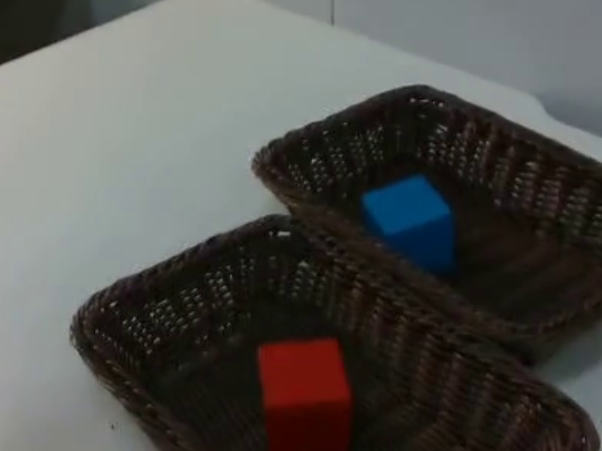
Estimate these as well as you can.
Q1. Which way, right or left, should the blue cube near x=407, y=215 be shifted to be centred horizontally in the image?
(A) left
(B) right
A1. A

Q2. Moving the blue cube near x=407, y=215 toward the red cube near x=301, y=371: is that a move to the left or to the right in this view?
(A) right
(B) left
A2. B

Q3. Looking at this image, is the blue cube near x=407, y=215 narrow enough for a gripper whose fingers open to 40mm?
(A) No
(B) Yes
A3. A

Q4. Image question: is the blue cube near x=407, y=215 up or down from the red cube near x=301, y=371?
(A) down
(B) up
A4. B

